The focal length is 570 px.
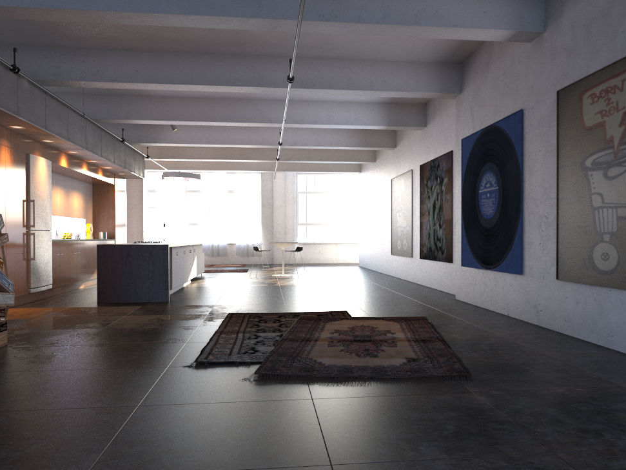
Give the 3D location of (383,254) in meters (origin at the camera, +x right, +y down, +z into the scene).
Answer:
(2.11, 0.58, 16.87)

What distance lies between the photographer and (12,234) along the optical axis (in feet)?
29.4

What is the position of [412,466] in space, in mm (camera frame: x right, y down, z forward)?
(461, 1071, 2608)

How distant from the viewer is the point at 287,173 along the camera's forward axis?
23545mm

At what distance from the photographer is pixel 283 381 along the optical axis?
13.8 ft

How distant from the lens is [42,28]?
8.16 meters

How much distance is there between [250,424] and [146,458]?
0.65m

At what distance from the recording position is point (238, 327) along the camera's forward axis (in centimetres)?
666

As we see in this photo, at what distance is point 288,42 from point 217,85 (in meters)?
1.38

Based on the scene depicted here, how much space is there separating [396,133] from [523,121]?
8.17 metres

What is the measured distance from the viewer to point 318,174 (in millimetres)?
23929

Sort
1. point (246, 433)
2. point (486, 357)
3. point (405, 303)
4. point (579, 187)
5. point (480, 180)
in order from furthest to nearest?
point (405, 303), point (480, 180), point (579, 187), point (486, 357), point (246, 433)

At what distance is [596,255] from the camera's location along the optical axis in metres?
5.51

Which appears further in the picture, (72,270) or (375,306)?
(72,270)

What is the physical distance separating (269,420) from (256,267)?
17.4m

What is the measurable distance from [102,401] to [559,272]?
483 centimetres

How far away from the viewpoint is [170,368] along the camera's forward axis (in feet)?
15.4

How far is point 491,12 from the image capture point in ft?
21.5

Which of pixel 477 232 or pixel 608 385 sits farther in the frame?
pixel 477 232

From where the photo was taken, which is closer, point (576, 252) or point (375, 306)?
point (576, 252)

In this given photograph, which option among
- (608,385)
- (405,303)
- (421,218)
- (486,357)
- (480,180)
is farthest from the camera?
(421,218)

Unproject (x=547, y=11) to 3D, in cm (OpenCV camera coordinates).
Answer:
(272, -259, 655)

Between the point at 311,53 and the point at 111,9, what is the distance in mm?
3596
